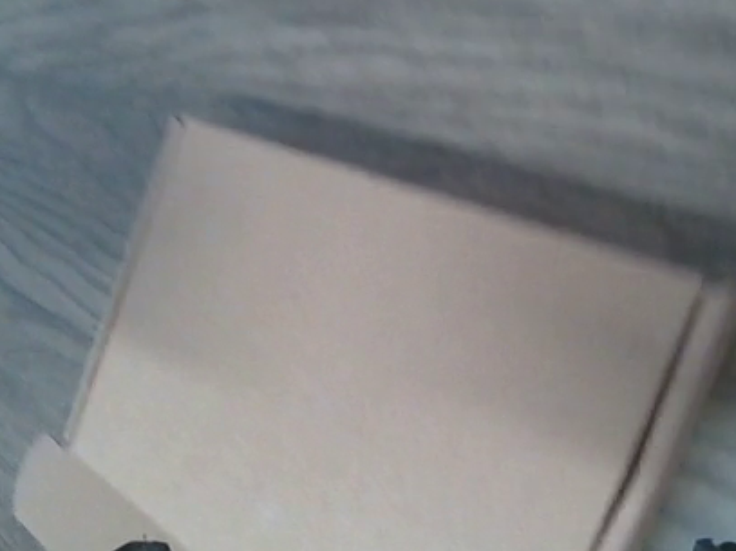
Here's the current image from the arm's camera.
1. distance from the spot at (416,387) to the spot at (96,463) in mm?
137 millimetres.
2. From where this photo was taken, how far away is the spot at (418,149) in mm?
242 millimetres.
3. Tell me the distance from the camera to the spot at (416,387). (in mm)
186 millimetres.
4. What's the depth to the spot at (297,103) in mm?
280 millimetres.
5. In this image, which is closer: the spot at (109,365) or the spot at (4,521)?
The spot at (109,365).
6. What's the distance to the spot at (239,391) from the camera position in mm?
222 millimetres.
7. What's the depth to the spot at (96,463) in mm?
257 millimetres.
8. need distance the spot at (4,521) to the spot at (109,365)
(in mm)
141 millimetres.
